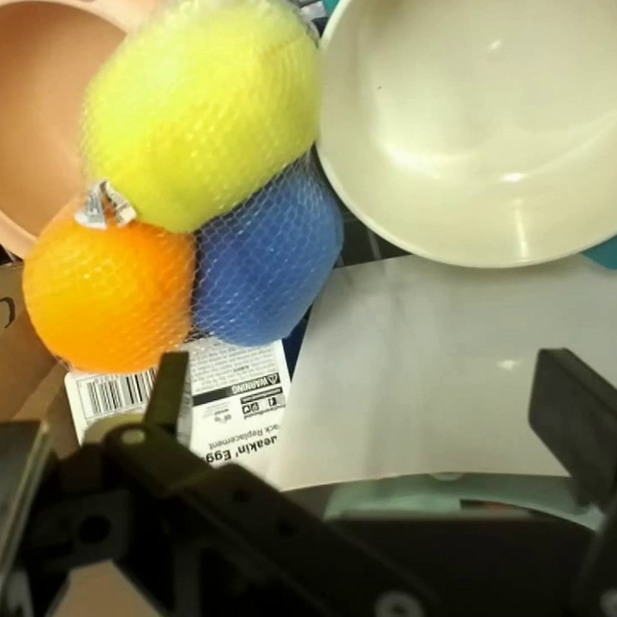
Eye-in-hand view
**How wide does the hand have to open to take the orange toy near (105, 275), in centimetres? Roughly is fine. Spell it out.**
six centimetres

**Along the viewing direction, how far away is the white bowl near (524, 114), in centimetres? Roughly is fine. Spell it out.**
twenty-three centimetres

